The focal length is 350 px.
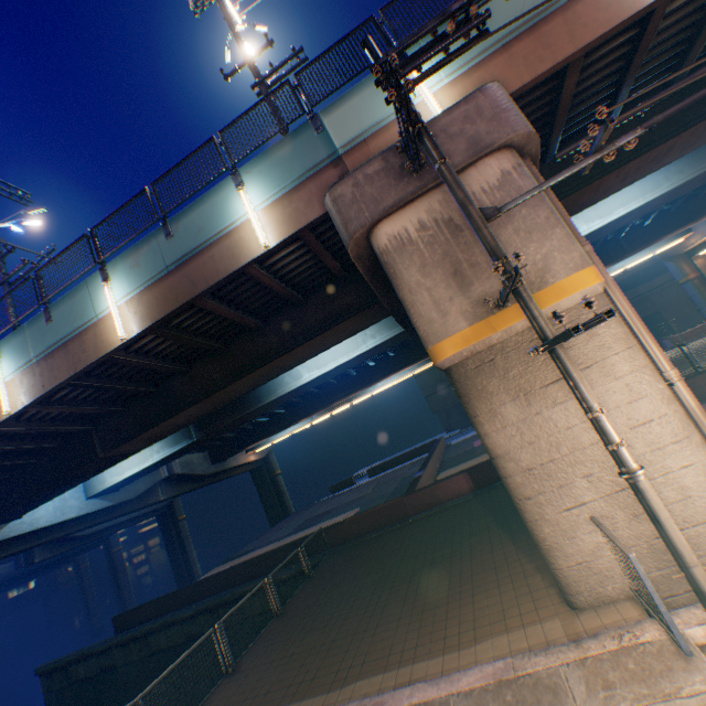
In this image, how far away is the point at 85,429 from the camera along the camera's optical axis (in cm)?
1441

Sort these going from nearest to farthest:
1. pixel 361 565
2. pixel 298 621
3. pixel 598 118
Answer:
pixel 598 118
pixel 298 621
pixel 361 565

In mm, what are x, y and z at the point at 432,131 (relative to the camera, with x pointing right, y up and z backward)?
(1623, 4489, -7164)

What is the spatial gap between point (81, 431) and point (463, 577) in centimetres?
1561

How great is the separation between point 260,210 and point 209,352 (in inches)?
249

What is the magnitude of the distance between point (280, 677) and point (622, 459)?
8.38m

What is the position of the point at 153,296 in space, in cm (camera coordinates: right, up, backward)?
(-562, 160, -997)

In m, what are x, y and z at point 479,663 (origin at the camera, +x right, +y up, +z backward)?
(1.99, -4.90, -5.57)

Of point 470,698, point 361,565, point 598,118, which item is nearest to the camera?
point 598,118

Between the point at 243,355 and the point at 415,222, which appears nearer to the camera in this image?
the point at 415,222

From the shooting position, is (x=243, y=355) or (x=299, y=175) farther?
(x=243, y=355)

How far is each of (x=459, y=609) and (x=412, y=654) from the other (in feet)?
4.38

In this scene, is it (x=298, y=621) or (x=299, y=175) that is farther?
(x=298, y=621)

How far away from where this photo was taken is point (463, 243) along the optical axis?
22.4ft

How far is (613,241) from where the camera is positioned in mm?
24422

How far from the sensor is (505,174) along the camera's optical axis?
6730 mm

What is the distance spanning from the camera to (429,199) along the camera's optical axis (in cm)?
711

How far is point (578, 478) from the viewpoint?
5891mm

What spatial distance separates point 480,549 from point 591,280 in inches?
288

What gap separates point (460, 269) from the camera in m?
6.78

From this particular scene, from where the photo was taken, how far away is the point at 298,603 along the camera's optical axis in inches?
456

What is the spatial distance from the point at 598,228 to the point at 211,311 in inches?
622

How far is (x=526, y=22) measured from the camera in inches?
302
